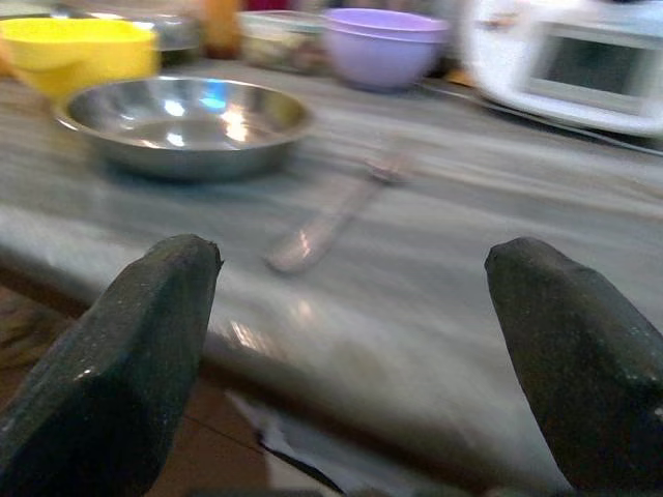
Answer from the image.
From where this photo was taken, how far away is the spoon at (333, 213)? (in m)
Approximately 0.225 m.
I need to know which is nearer the camera, pixel (381, 144) or pixel (20, 253).
Pixel (20, 253).
Has pixel (124, 255) got more than 0.25 m of space between it and the camera?
Nope.
Tell me if pixel (359, 328) is beyond 0.099 m from the camera.
Yep.
What depth would a depth sensor at the camera report for pixel (252, 326)? (in m)
Approximately 0.150 m.
is pixel (580, 45) behind pixel (491, 279) depth-wise
Yep.
What is the Euclidean distance between the spoon at (333, 213) and pixel (359, 328)? (in m)
Approximately 0.086 m.
